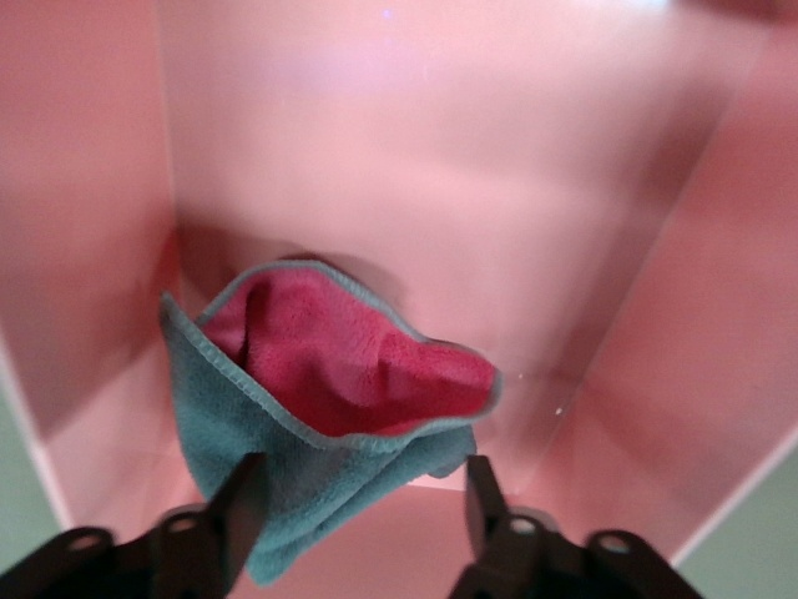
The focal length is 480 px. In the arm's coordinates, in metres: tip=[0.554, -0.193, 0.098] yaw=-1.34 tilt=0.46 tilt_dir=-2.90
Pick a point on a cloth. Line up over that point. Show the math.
Cloth: pixel (336, 362)
Going straight down, the gripper lands at: (371, 447)
Error right in the image ~ -0.020 m
Error up in the image ~ -0.011 m, after correcting for the viewing angle (in raw pixels, the point is above the landing spot)
Image right, in the arm's axes = (cos(yaw), sin(yaw)) = (cos(-1.34), sin(-1.34)) = (0.229, -0.973)
Image up, in the arm's axes = (-sin(yaw), cos(yaw)) = (0.973, 0.229)
Move = error right * image right + error up * image up = -0.020 * (0.229, -0.973) + (-0.011) * (0.973, 0.229) = (-0.015, 0.017) m
Goal = tip + move = (0.554, -0.193) + (-0.015, 0.017) = (0.539, -0.176) m
Length of the move = sqrt((-0.015)**2 + 0.017**2) = 0.023 m
Lined up before moving (within 0.02 m)? 0.023 >= 0.02, so no
